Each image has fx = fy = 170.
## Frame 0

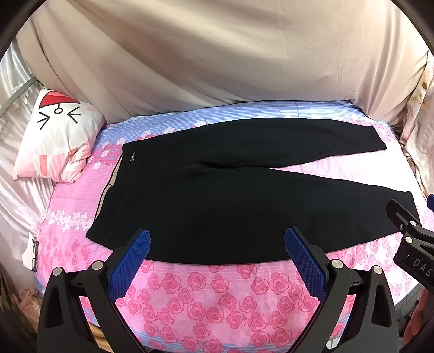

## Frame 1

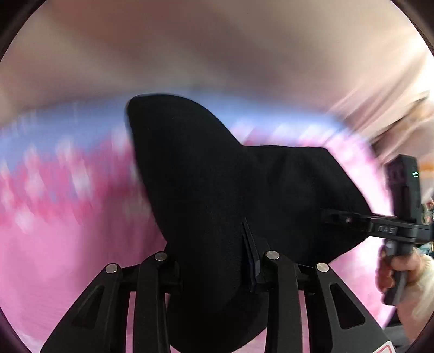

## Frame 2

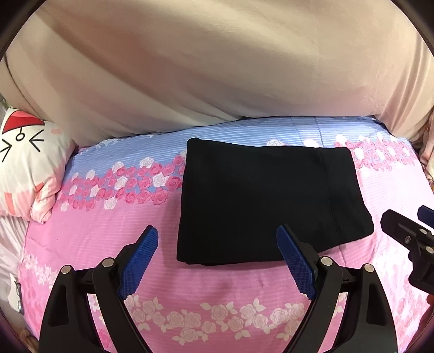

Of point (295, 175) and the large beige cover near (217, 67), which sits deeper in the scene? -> That's point (295, 175).
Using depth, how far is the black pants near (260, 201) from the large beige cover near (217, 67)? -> That's roughly 0.225 m.
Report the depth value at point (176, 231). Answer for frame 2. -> 0.262 m, roughly.
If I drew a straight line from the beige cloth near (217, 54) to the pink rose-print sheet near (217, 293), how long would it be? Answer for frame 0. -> Somewhere around 0.504 m.
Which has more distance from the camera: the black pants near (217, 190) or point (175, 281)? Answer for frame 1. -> It's the black pants near (217, 190).
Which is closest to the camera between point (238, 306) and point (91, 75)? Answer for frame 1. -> Closer: point (238, 306)
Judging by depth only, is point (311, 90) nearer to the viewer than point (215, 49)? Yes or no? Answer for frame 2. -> no
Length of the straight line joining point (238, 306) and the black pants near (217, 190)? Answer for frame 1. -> 0.083 m or so.
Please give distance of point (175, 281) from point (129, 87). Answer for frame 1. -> 0.291 m or so.
